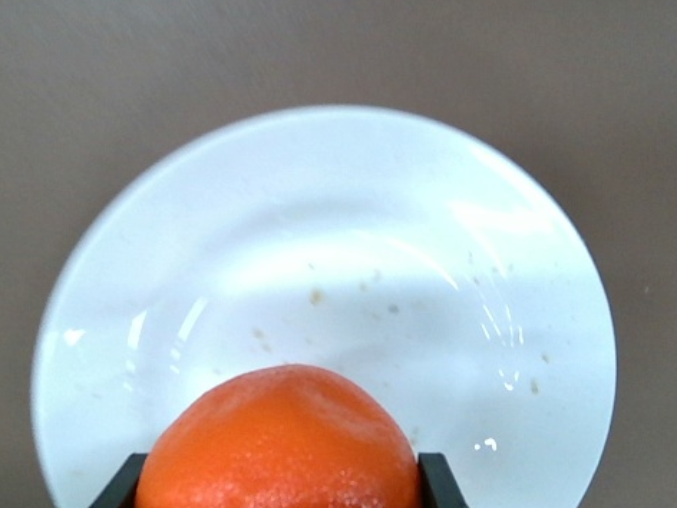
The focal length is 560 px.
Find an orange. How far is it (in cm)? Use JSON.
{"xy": [280, 488], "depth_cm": 12.4}
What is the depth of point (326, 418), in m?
0.139
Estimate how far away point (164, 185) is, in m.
0.194
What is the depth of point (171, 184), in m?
0.195
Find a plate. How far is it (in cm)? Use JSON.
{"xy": [369, 244], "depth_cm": 23.5}
